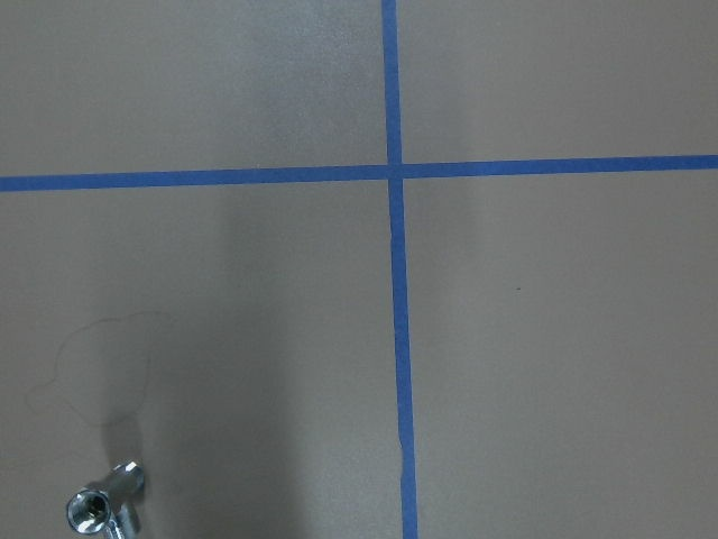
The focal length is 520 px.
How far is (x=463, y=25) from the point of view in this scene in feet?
1.189

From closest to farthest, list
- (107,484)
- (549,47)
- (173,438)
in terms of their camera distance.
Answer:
(107,484), (173,438), (549,47)

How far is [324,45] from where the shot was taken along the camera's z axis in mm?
358

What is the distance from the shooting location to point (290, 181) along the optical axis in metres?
0.353

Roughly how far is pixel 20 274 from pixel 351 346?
22.5 cm

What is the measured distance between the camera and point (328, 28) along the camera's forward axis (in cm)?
35.8

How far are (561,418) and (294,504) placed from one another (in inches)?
7.44

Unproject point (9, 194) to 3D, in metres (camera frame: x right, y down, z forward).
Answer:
(-0.234, -0.049, 0.344)

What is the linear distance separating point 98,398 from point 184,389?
0.185ft

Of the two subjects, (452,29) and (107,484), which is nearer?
(107,484)

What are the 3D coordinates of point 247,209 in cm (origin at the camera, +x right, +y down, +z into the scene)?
(-7.6, -3.9, 35.1)

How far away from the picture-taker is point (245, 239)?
350 millimetres

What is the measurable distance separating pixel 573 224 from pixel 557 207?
0.016 metres

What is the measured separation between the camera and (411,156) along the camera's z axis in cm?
35.7

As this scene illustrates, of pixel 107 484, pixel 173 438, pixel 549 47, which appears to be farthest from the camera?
pixel 549 47

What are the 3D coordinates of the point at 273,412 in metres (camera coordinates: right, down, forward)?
(-0.057, 0.097, 0.345)

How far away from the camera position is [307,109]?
35.5 centimetres

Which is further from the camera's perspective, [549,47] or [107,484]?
[549,47]

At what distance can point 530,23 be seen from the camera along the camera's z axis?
36.4cm

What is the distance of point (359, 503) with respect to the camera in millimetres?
344

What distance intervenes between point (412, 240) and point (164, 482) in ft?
0.753

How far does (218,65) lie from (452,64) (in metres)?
0.162
